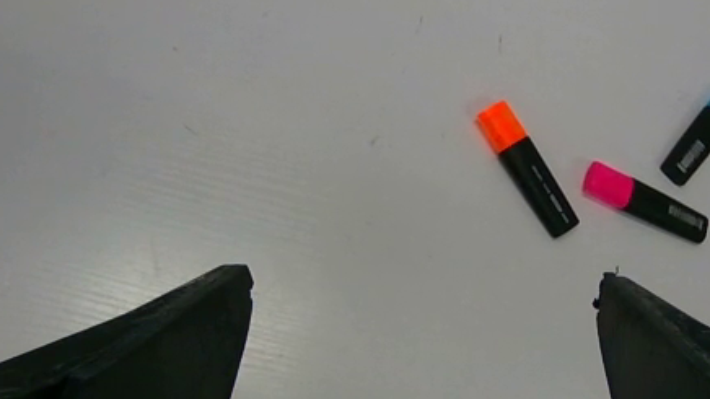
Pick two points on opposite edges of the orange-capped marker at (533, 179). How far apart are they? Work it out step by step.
Actual size ≈ 10.2 cm
Opposite edges: (489, 108), (566, 231)
Size in the image = √((566 - 489)² + (231 - 108)²) = 145 px
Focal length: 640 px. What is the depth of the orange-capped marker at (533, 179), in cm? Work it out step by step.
Distance = focal length × actual size / size in the image = 640 × 10.2 / 145 = 45.0 cm
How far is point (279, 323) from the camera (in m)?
0.38
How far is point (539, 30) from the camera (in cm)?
50.3
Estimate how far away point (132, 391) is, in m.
0.09
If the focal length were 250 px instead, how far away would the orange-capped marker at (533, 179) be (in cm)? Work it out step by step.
Distance = focal length × actual size / size in the image = 250 × 10.2 / 145 = 17.6 cm
